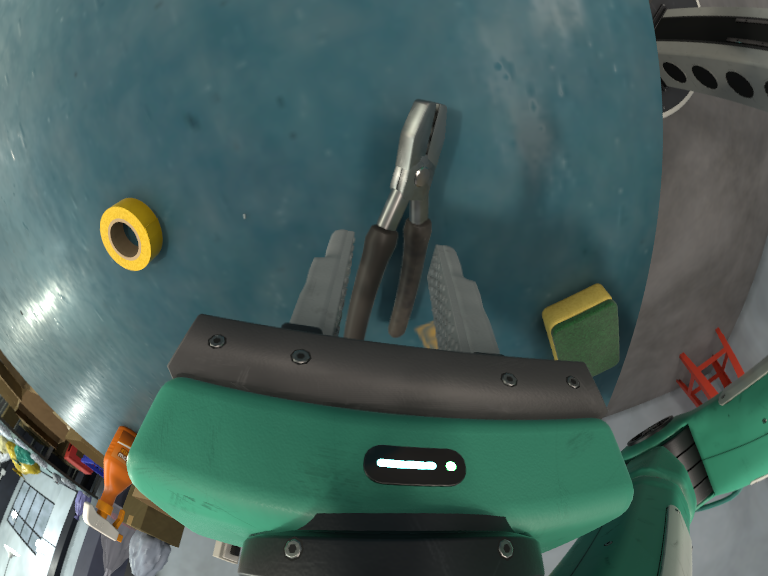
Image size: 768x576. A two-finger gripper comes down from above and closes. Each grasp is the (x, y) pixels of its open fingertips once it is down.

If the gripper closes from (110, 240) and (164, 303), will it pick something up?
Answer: No

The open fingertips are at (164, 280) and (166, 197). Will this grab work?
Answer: No

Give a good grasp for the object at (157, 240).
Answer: [[110, 193], [159, 268]]

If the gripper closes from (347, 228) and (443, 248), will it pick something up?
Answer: Yes

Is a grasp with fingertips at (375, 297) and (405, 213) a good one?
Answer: No

